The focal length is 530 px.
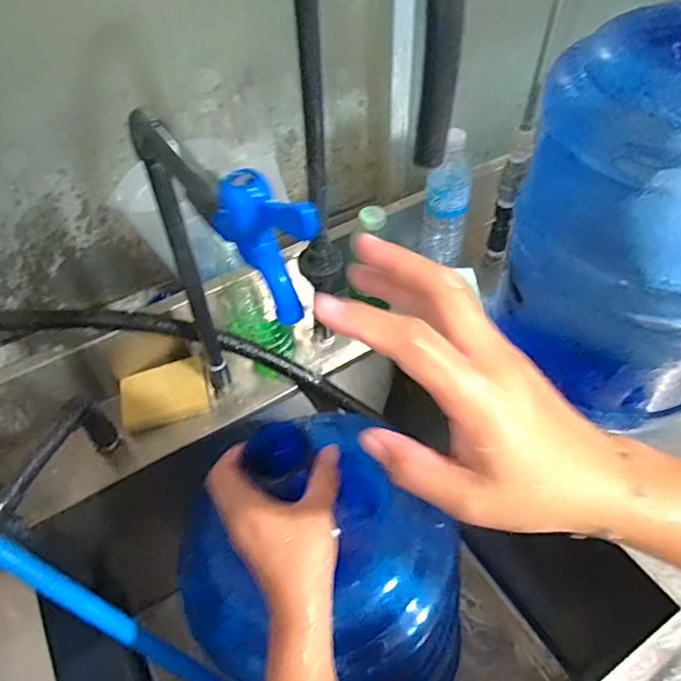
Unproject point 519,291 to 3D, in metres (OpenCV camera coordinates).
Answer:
(0.205, -0.056, 0.608)

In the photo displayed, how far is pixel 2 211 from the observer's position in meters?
0.62

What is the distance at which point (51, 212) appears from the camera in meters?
0.65

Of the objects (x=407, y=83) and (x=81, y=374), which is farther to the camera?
(x=407, y=83)

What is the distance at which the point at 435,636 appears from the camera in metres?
0.71

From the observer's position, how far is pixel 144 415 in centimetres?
64.7

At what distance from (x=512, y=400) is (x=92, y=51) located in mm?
607

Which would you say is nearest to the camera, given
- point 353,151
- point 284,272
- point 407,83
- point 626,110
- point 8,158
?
point 284,272

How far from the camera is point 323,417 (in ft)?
1.34

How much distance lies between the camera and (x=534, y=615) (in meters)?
0.81

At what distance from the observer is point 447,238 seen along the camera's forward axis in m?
0.77

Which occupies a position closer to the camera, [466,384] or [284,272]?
[466,384]

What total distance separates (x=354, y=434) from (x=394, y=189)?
21.80 inches

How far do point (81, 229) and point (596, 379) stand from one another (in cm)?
65.3

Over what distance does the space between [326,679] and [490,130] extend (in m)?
0.83

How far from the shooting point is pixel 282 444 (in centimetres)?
40.1

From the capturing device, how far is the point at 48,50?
570mm

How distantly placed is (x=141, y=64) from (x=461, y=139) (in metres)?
0.39

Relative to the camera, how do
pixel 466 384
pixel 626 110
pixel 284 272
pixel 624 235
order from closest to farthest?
pixel 466 384, pixel 284 272, pixel 626 110, pixel 624 235

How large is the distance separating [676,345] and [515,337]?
0.16 meters

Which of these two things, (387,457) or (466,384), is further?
(387,457)

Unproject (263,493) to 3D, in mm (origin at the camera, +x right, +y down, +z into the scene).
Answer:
(-57, 113, 393)

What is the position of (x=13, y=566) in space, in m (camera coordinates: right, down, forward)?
(-0.287, 0.199, 0.469)
